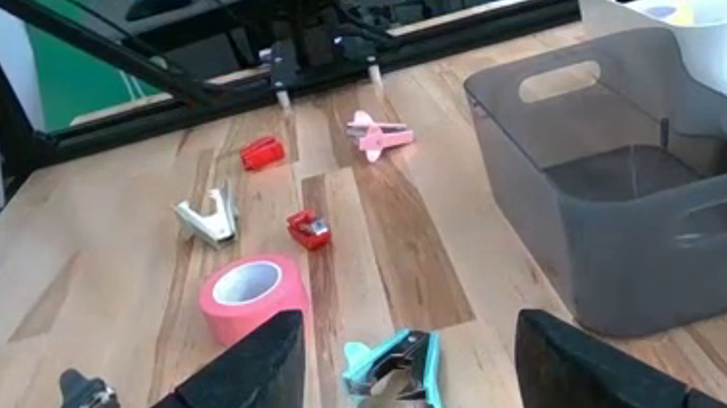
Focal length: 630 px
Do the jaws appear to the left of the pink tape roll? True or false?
false
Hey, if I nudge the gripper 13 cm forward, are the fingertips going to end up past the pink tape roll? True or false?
false
